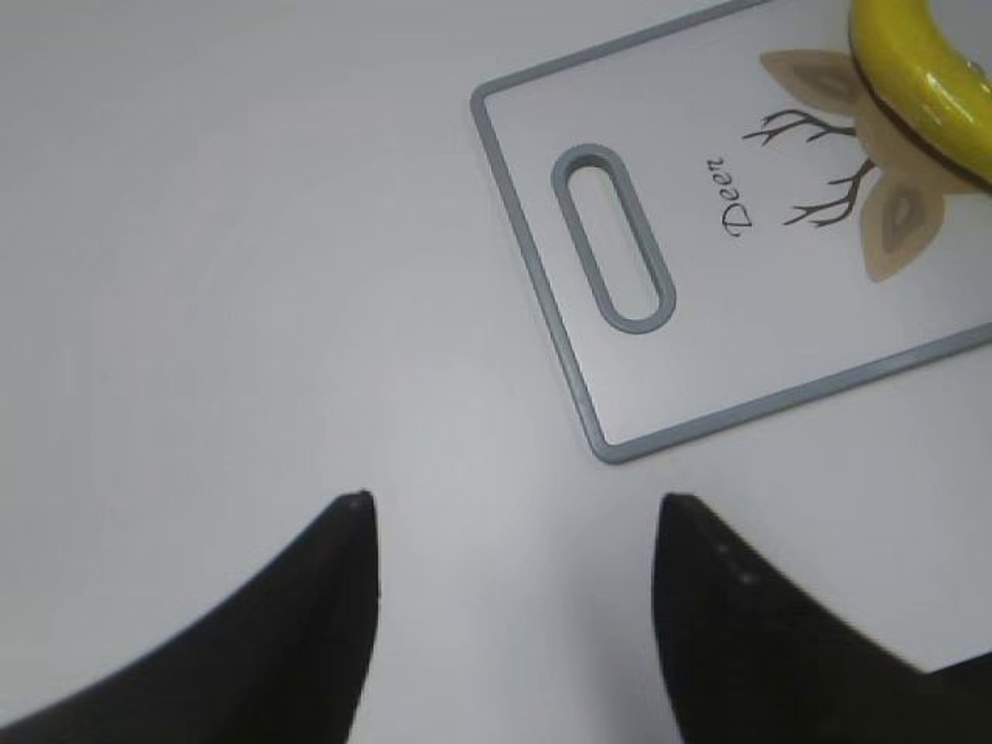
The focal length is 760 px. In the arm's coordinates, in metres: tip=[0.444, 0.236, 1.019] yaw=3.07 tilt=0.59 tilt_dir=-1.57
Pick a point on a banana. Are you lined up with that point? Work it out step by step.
Banana: at (918, 73)
Where the gripper would land: (531, 535)
Offset right in the image ~ 0.190 m
Offset up in the image ~ 0.222 m
Image right, in the arm's axes = (cos(yaw), sin(yaw)) = (cos(3.07), sin(3.07)) = (-0.997, 0.072)
Image up, in the arm's axes = (-sin(yaw), cos(yaw)) = (-0.072, -0.997)
Move = offset right * image right + offset up * image up = 0.190 * (-0.997, 0.072) + 0.222 * (-0.072, -0.997) = (-0.205, -0.208) m
New position = tip + move = (0.444, 0.236) + (-0.205, -0.208) = (0.239, 0.028) m
Length of the move = sqrt((-0.205)**2 + (-0.208)**2) = 0.292 m
Lined up (within 0.02 m)? 0.292 >= 0.02, so no
